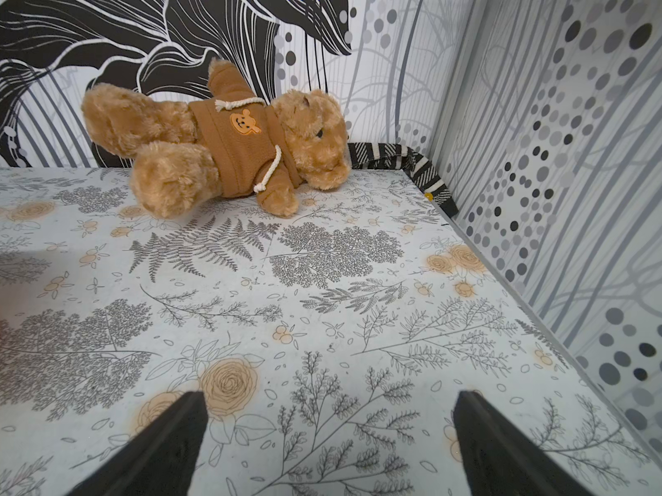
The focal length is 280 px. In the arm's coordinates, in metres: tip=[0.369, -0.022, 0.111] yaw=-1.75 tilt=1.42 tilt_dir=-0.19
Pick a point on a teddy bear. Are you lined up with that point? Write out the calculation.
Teddy bear: pixel (231, 145)
Spot straight below the gripper: below the image
Error right in the image ≈ -0.120 m
Error up in the image ≈ 0.285 m
Image right, in the arm's axes = (cos(yaw), sin(yaw)) = (cos(-1.75), sin(-1.75)) = (-0.178, -0.984)
Image up, in the arm's axes = (-sin(yaw), cos(yaw)) = (0.984, -0.178)
Move = error right × image right + error up × image up = -0.120 × (-0.178, -0.984) + 0.285 × (0.984, -0.178) = (0.302, 0.067) m
Goal = tip + move = (0.369, -0.022) + (0.302, 0.067) = (0.671, 0.045) m
Length of the move = √(0.302² + 0.067²) = 0.309 m
Lined up (within 0.02 m)? 0.309 ≥ 0.02, so no
